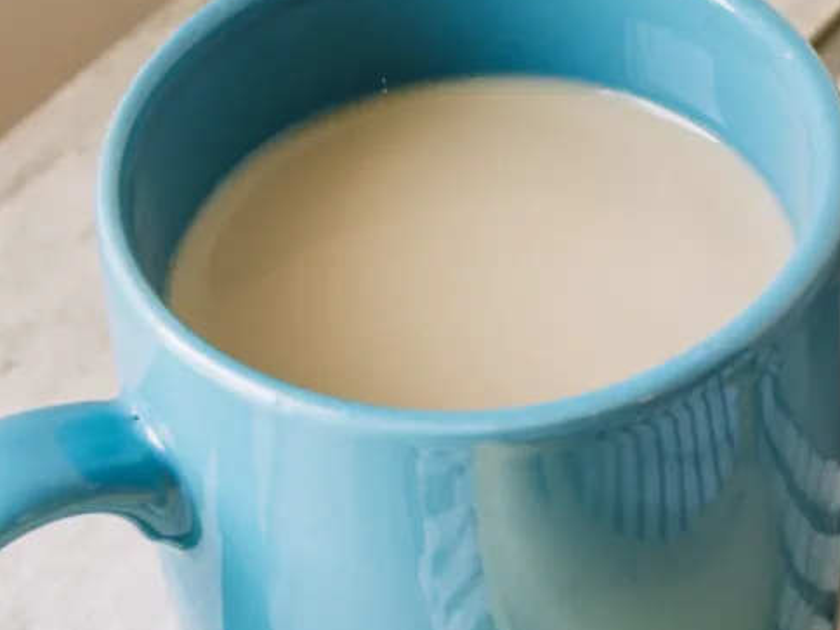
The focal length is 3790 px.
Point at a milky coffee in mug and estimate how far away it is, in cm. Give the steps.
Pixel: (478, 247)
Endpoints: (172, 275), (783, 219)
Size in the image = √((783 - 172)² + (275 - 219)²) = 614 px
True size ≈ 7.2 cm
Distance from the camera = focal length · true size / size in the image = 3790 · 7.2 / 614 = 44.4 cm
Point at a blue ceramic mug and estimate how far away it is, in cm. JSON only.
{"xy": [438, 552], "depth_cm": 40.9}
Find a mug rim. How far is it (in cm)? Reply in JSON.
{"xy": [540, 410], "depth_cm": 40.0}
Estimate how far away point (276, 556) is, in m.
0.41
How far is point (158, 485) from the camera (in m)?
0.42
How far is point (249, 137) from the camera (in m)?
0.45
